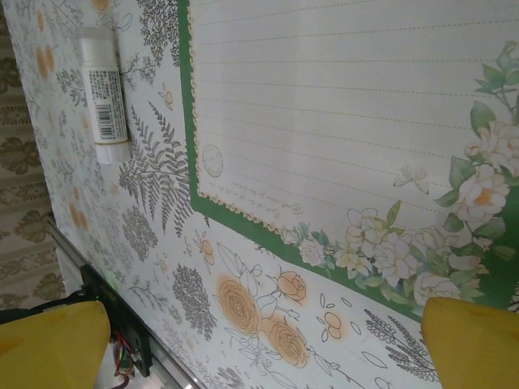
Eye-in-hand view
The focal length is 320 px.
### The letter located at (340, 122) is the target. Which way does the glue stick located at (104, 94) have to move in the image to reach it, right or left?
right

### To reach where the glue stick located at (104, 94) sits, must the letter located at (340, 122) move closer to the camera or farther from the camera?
farther

